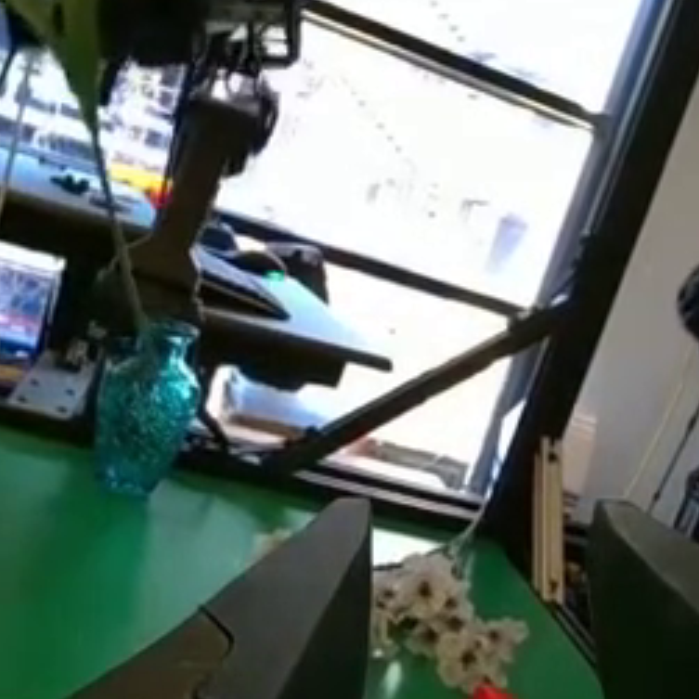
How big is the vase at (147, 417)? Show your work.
True size ≈ 13.1 cm
Endpoints: (147, 330), (147, 494)
Size in pixels = 494 - 330 = 164 px
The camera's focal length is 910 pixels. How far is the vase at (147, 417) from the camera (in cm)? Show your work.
Depth = focal length * true size / size in pixels = 910 * 13.1 / 164 = 72.7 cm
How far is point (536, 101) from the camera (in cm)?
349.8
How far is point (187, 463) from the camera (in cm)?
80.8
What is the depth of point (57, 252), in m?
1.109
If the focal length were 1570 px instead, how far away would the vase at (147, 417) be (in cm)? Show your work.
Depth = focal length * true size / size in pixels = 1570 * 13.1 / 164 = 125.4 cm
